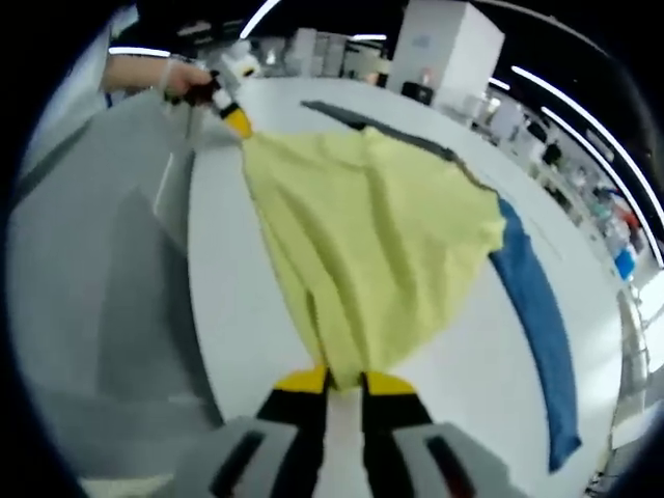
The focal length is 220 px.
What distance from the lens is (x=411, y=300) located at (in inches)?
6.32

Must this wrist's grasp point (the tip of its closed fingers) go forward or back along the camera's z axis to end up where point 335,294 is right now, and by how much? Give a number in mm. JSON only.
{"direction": "forward", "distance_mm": 30}

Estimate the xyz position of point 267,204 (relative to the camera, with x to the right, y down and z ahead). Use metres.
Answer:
(-0.075, -0.063, 0.203)

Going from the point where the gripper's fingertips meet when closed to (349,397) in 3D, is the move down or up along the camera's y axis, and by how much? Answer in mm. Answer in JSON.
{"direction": "down", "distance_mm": 24}

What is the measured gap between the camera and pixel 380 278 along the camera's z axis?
6.71 inches

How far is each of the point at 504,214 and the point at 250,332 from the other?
0.395 m

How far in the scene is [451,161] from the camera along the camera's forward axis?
36.9 centimetres

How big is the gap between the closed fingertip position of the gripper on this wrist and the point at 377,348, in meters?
0.015

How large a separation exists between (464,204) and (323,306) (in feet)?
0.826

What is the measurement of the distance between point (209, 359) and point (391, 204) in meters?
0.217

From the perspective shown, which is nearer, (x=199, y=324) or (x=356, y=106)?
(x=199, y=324)

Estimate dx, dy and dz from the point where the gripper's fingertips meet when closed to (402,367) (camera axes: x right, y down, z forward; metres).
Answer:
(0.029, 0.012, 0.004)

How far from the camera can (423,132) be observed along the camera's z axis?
1.643 feet

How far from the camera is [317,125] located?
14.75 inches

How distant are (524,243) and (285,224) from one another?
35.0 cm

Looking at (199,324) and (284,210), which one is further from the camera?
(284,210)

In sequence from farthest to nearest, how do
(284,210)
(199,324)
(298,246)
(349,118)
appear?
(349,118), (284,210), (298,246), (199,324)

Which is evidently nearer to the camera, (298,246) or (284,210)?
(298,246)

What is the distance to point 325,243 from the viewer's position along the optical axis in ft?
0.603

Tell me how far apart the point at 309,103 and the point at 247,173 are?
45.5 cm

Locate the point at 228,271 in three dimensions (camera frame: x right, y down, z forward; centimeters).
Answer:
(-8.8, 0.3, 15.3)

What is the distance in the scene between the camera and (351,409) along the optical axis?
4.39 inches

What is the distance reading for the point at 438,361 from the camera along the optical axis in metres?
0.137

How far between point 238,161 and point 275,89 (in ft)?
2.438

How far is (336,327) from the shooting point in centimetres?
14.3

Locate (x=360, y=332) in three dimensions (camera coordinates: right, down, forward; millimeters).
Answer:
(13, 44, 142)

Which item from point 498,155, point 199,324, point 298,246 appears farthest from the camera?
point 498,155
